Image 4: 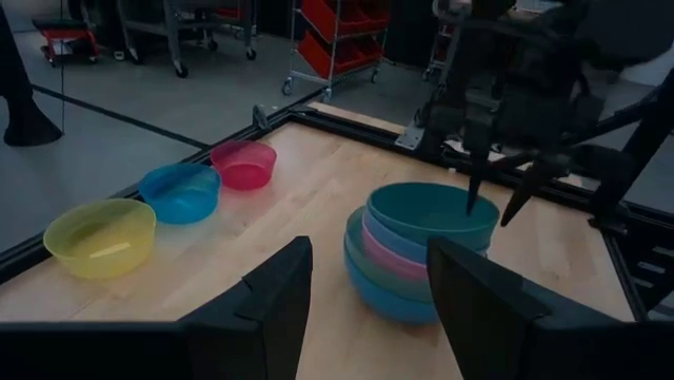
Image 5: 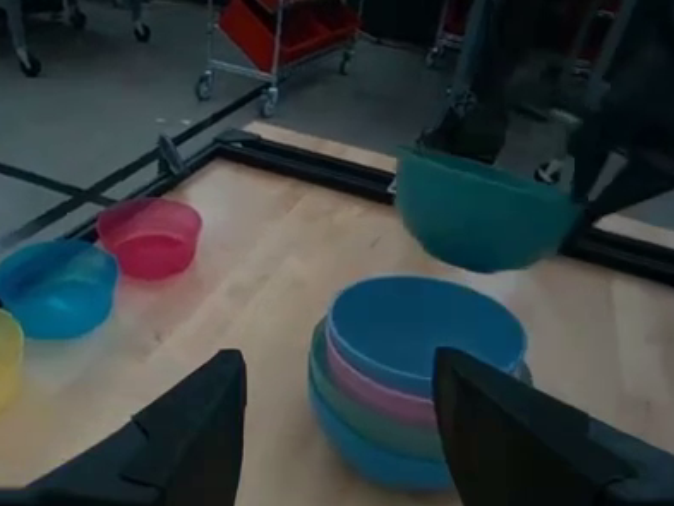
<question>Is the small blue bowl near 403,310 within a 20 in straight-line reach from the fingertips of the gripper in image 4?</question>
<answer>yes</answer>
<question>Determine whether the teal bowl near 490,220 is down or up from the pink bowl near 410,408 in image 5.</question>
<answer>up</answer>
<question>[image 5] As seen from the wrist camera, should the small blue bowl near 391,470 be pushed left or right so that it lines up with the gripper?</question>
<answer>left</answer>
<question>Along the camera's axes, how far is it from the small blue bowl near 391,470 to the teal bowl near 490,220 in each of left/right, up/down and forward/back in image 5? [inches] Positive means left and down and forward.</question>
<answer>-2.5, -6.7, -0.4</answer>
